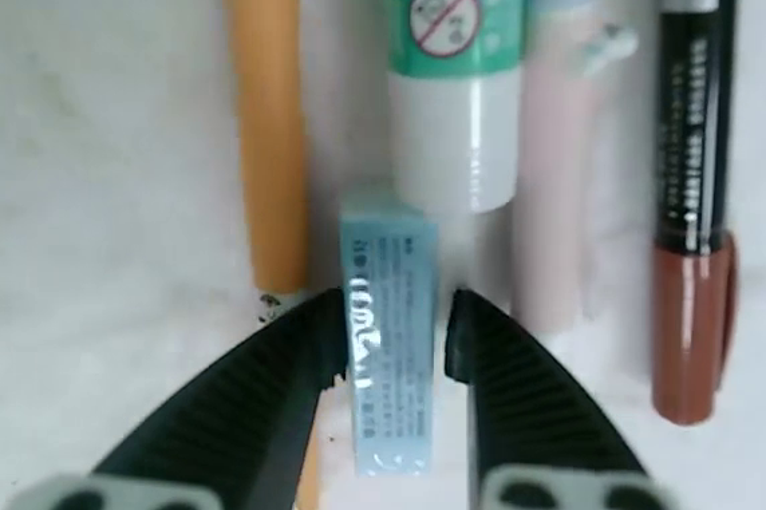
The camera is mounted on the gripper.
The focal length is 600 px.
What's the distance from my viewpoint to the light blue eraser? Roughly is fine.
0.15 metres
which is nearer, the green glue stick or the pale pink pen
The green glue stick
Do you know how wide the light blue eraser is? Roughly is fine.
0.02 metres
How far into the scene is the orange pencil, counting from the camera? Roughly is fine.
0.12 metres
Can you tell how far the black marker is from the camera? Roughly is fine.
0.13 metres
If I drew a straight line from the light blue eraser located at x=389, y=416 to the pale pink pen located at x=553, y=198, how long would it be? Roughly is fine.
0.07 metres
